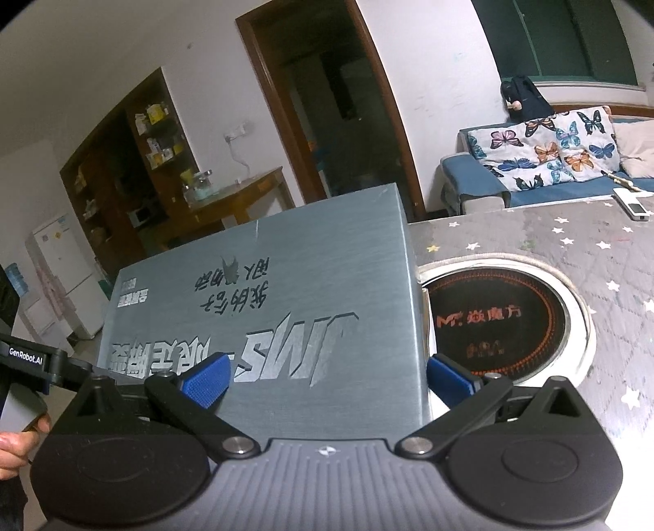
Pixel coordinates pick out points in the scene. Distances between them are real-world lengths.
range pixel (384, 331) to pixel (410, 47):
2.232 m
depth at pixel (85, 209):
3.079 m
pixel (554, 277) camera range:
0.359 m
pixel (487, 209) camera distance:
1.209 m
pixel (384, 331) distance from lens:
0.118 m
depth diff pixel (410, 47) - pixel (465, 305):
1.184 m
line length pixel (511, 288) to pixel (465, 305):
0.078 m
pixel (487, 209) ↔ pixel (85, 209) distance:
4.454 m
